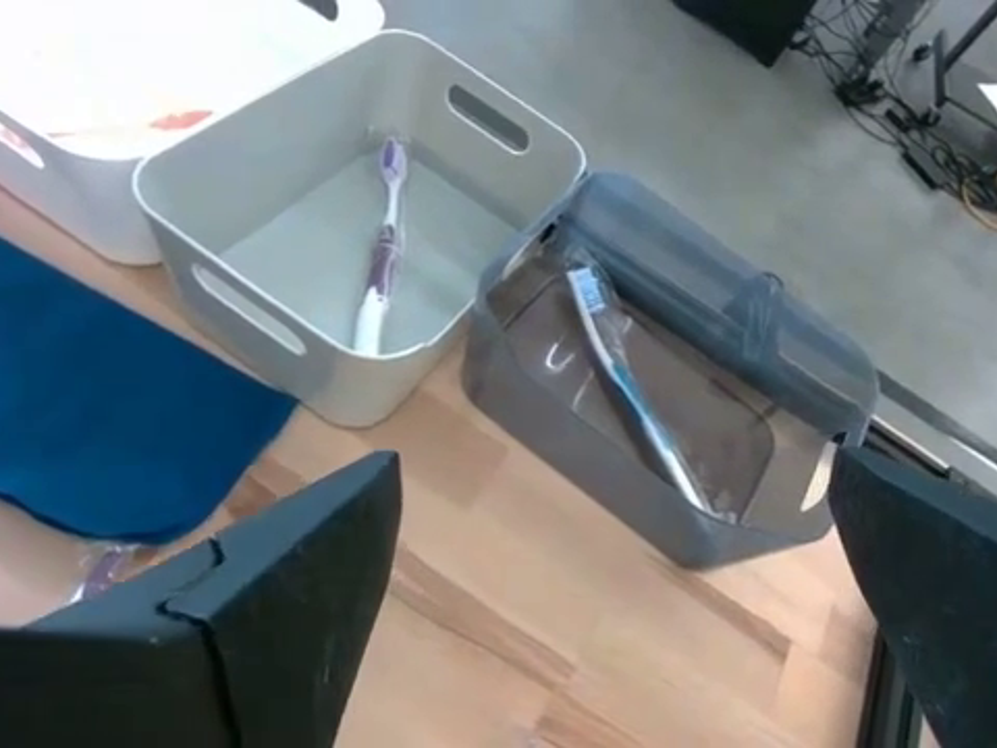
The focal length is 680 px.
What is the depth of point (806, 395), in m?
0.412
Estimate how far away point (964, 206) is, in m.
2.550
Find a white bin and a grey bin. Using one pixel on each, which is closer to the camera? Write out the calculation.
White bin: at (262, 194), depth: about 35.8 cm
Grey bin: at (761, 383), depth: about 42.5 cm
Depths: 35.8 < 42.5
Closer: white bin
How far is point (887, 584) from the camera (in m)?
0.092
